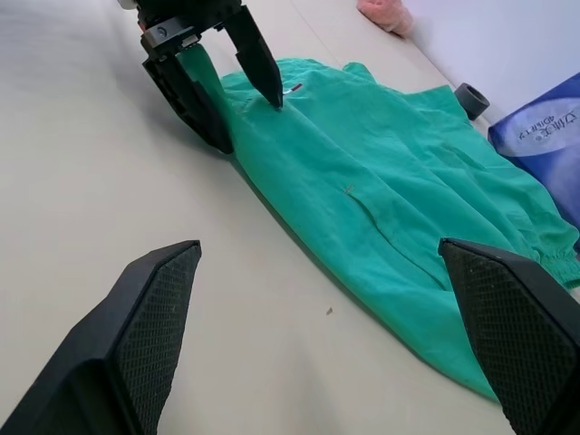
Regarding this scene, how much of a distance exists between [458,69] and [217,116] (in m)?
0.653

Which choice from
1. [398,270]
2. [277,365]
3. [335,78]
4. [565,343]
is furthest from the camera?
[335,78]

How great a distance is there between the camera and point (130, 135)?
233 millimetres

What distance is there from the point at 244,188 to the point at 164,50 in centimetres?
10.3

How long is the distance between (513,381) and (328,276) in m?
0.169

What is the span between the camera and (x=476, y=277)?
0.083 meters

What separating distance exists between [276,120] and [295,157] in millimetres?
34

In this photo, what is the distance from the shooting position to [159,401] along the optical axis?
7.2 centimetres

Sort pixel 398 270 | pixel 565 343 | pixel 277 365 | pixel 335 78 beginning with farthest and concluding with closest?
1. pixel 335 78
2. pixel 398 270
3. pixel 277 365
4. pixel 565 343

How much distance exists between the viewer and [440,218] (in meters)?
0.313

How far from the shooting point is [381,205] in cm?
27.3

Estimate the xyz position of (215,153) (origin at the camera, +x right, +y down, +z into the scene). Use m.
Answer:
(-0.052, -0.046, 0.262)

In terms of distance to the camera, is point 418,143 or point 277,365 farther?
point 418,143

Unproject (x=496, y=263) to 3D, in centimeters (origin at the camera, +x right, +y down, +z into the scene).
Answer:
(4.5, 1.0, 7.7)

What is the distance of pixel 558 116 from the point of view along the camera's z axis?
49.5cm

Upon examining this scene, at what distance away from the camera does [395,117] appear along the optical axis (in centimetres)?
40.5

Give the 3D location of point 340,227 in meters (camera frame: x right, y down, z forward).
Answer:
(0.039, 0.009, 0.255)

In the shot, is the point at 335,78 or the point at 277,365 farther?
the point at 335,78

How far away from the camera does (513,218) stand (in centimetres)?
37.3

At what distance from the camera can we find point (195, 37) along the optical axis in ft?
0.780

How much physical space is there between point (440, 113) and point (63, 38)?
475 millimetres

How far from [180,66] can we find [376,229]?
0.178m

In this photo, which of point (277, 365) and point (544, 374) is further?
point (277, 365)
